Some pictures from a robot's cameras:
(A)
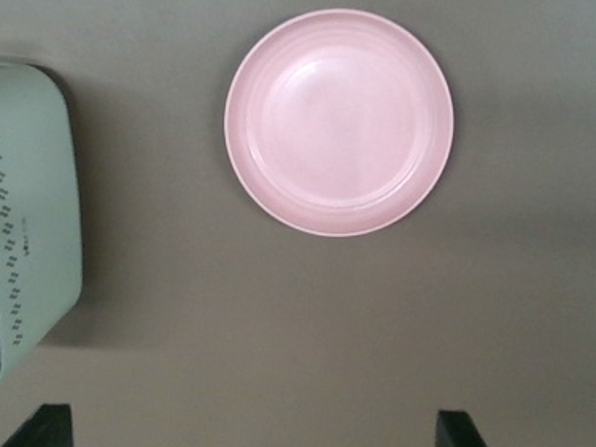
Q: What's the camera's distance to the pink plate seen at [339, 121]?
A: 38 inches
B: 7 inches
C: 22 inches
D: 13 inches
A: C
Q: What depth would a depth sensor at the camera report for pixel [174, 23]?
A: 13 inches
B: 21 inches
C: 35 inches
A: B
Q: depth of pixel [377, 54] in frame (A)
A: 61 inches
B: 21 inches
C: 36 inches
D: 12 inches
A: B
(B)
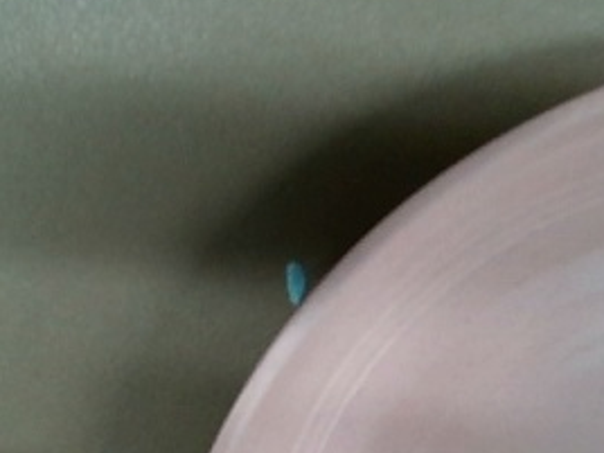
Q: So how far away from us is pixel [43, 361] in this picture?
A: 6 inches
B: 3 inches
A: A
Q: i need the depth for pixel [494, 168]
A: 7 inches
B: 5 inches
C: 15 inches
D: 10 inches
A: B
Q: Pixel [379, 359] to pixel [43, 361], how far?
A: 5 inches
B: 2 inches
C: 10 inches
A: B
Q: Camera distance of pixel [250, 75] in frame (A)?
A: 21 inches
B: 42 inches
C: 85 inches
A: A
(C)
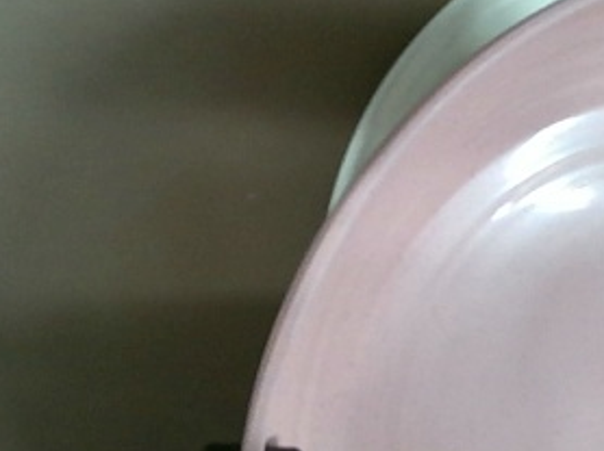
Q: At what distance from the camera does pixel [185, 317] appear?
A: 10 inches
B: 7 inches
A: A
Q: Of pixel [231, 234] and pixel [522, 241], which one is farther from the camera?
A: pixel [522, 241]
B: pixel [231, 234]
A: B
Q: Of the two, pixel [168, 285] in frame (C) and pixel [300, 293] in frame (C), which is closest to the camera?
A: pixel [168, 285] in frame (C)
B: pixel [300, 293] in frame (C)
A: B
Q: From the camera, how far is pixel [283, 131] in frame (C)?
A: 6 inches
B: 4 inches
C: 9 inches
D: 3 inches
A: C
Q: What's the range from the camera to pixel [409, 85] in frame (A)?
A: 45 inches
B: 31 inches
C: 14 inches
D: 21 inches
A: D
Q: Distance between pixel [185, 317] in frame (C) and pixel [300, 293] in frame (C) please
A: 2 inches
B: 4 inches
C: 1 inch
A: B
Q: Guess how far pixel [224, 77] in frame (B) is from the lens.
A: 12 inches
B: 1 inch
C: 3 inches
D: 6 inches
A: D
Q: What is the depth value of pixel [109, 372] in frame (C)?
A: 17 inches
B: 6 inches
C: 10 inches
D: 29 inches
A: C
